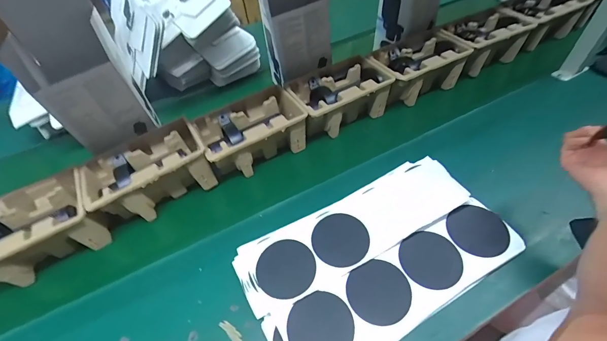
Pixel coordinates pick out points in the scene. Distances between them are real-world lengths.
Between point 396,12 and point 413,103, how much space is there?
0.817 feet

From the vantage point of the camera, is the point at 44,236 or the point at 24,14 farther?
the point at 24,14

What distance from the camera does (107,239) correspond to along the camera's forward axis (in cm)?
57.4

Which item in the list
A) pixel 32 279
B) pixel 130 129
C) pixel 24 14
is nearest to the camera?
pixel 32 279

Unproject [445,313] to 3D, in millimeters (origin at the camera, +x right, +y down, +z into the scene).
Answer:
(207, 208, 425)

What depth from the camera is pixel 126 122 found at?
26.00 inches

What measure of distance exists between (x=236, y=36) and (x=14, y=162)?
107.2 centimetres

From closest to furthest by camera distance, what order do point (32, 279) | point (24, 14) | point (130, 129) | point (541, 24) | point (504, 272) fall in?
point (504, 272)
point (32, 279)
point (130, 129)
point (541, 24)
point (24, 14)

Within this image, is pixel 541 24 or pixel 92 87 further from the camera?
pixel 541 24

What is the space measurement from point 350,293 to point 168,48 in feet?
2.696

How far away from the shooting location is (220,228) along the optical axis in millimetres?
685

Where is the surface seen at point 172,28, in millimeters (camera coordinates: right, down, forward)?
(-374, -406, 837)

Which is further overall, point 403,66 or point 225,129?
point 403,66

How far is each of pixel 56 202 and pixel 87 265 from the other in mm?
140

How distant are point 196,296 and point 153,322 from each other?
71 mm

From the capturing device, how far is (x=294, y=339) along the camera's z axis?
15.94 inches

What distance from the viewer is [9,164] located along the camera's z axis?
1.171 meters

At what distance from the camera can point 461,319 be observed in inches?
16.52

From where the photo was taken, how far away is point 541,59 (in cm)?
86.0

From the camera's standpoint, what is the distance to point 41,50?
1.158 m

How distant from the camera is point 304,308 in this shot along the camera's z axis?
0.429 meters

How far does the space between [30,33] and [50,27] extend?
0.081 meters

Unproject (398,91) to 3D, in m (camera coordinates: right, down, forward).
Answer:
(0.230, -0.193, 0.709)
